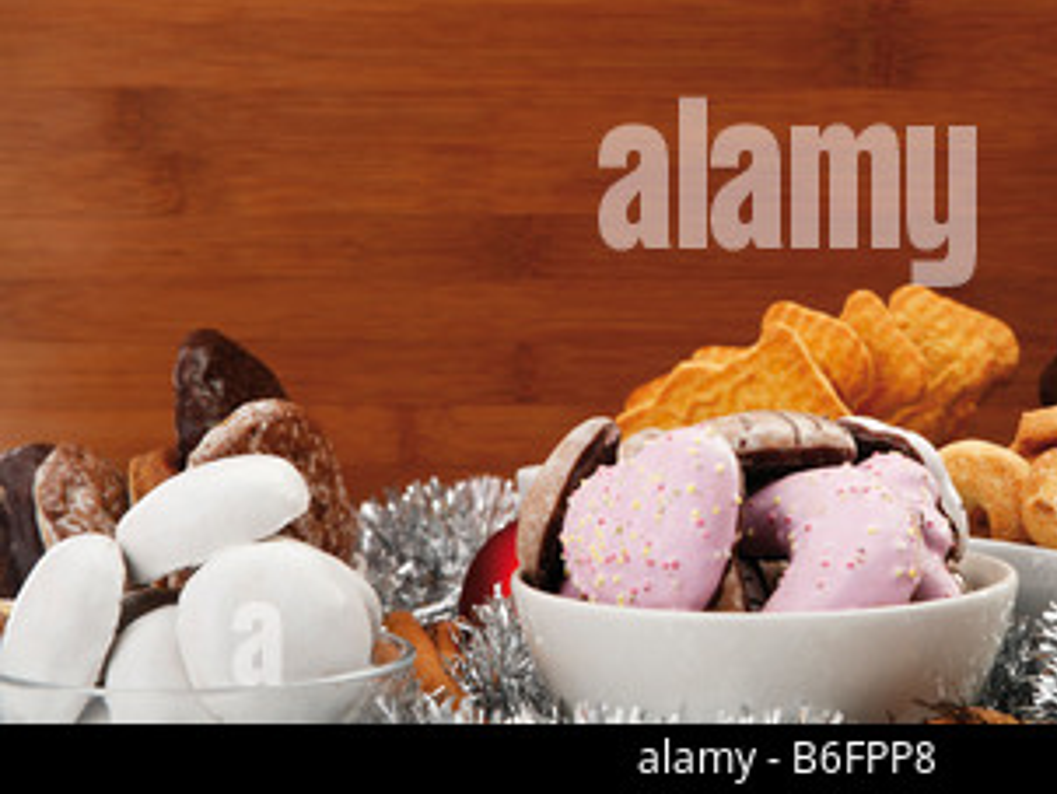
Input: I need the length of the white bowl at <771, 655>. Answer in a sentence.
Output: I'd put the white bowl at <771, 655> at 14.1 centimeters.
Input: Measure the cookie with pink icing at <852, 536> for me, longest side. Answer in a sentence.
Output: It comes to about 6.4 centimeters.
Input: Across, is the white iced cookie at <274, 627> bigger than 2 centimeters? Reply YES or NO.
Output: YES.
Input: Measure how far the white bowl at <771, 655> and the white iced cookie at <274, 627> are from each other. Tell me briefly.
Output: About 14.8 centimeters.
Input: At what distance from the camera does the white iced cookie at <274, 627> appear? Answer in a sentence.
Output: It's about 73.2 centimeters away.
